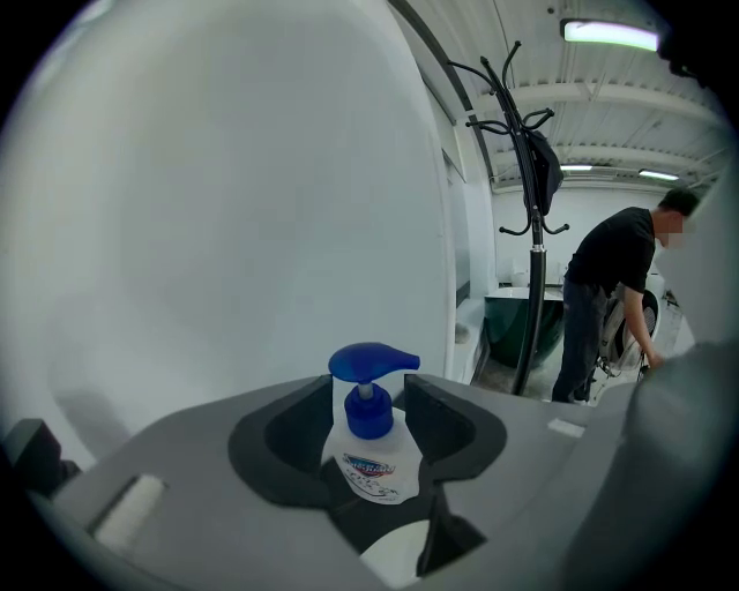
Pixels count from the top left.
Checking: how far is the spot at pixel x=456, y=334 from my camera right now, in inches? 40.1 inches
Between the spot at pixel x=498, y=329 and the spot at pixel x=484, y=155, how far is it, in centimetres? 324.6 centimetres
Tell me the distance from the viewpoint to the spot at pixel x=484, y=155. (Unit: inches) 92.9 inches
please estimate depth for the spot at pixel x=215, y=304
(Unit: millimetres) 92 millimetres
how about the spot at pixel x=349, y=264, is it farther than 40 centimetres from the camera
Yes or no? no
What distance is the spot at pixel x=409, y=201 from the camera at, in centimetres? 27.6 centimetres
